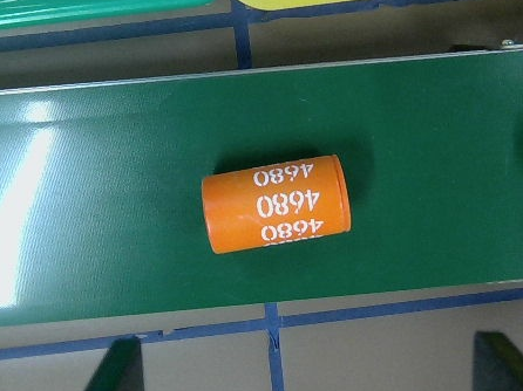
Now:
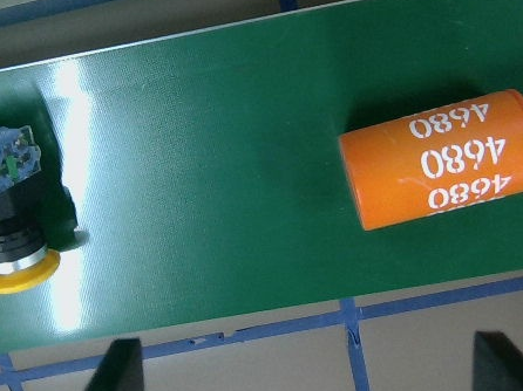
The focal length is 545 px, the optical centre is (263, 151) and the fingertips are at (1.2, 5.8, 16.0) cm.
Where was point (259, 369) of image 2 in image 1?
[191, 365]
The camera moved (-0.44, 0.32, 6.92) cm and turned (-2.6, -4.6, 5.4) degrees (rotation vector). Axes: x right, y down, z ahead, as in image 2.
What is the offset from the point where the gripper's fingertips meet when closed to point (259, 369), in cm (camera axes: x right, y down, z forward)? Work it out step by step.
Match in image 1: (191, 365)
Lens distortion: small
With the camera's turn undone = (191, 365) rotated by (2.6, 4.6, -5.4) degrees = (255, 339)
Disparity in y = 339 − 369 = -30 px
Pixels from centre = 339 − 151 = 188 px
Depth = (focal length × move down − pixels from centre × move ahead) / disparity = (545 × 0.32 − 188 × 6.92) / (-30) = (174.4 − 1300.96) / (-30) = -1126.56 / (-30) = 37.6 cm
Right of the camera = (x − centre x) × depth / focal length = (259 − 263) × 37.6 / 545 = -0.3 cm
Down from the camera = (y − centre y) × depth / focal length = (369 − 151) × 37.6 / 545 = 15.0 cm
Offset = (right, down, depth) − fingertips = (-0.3, 15.0, 37.6) − (1.2, 5.8, 16.0) = (-1.5, 9.2, 21.6) cm
Would closing now pinch that exact spot? no
